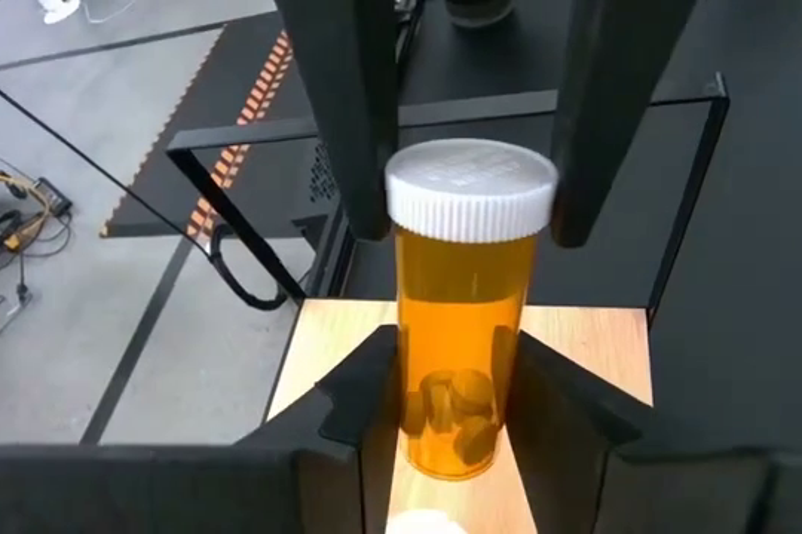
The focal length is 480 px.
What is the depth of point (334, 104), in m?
0.064
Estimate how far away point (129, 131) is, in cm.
236.2
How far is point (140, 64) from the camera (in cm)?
275.4
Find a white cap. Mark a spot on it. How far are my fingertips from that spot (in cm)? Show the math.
Where the fingertips would meet: at (448, 356), depth ≈ 11.0 cm
White cap: at (470, 186), depth ≈ 6.5 cm
Ahead = object depth - fingertip depth = 6.5 - 11.0 = -4.5 cm
Right of the fingertips ≈ -0.1 cm
Down from the fingertips ≈ -3.1 cm
Straight-line distance = √(ahead² + right² + down²) = √((-4.5)² + (-0.1)² + (-3.1)²) = 5.5 cm
